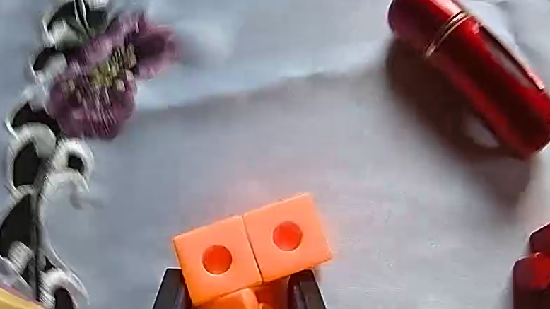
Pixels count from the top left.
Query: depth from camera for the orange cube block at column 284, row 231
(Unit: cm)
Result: 11.9 centimeters.
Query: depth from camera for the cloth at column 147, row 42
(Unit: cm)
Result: 17.4 centimeters.
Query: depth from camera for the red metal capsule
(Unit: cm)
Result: 12.2 centimeters.
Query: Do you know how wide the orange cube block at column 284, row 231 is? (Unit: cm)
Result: 2.0 centimeters.
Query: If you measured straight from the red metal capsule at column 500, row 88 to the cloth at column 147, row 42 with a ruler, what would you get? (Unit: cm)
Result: 13.7 centimeters.
